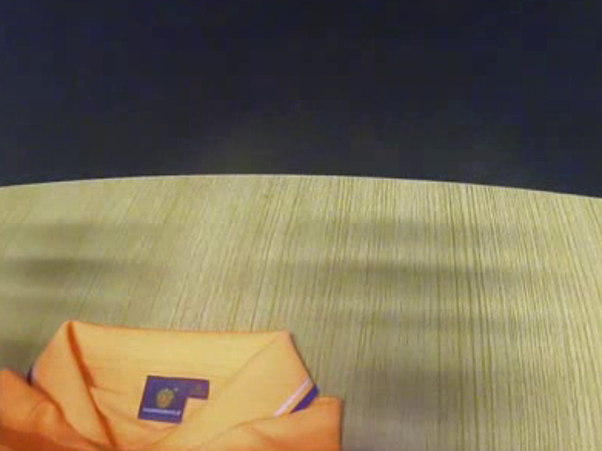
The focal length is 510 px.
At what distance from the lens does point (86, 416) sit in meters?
0.24

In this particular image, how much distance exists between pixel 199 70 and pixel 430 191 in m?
0.20

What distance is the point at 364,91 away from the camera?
12.12 inches

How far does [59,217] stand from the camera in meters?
0.40

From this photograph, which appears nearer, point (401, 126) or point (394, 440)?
point (394, 440)

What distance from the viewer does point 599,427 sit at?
209 millimetres

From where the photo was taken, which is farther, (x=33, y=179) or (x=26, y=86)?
(x=33, y=179)

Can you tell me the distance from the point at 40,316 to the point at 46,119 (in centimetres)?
18.2

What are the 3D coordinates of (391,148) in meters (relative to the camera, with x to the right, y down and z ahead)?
(0.064, -0.064, 0.347)

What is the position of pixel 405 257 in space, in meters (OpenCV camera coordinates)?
(0.069, 0.023, 0.320)

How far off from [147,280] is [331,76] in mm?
198

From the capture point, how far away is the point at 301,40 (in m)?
0.28

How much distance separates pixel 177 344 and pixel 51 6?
267 millimetres

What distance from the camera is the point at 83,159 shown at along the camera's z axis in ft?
1.32

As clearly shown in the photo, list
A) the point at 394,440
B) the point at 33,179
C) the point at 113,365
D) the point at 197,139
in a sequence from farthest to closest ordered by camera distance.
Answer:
the point at 33,179, the point at 197,139, the point at 113,365, the point at 394,440

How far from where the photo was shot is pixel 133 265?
1.127 ft

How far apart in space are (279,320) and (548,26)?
0.838 ft

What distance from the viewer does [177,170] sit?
405 mm

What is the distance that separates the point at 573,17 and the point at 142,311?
33.3cm

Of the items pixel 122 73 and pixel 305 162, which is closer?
pixel 122 73

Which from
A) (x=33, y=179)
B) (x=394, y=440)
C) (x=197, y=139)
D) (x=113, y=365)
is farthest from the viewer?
(x=33, y=179)

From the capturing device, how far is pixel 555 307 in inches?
10.82

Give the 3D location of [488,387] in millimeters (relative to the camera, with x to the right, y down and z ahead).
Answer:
(103, 96, 239)
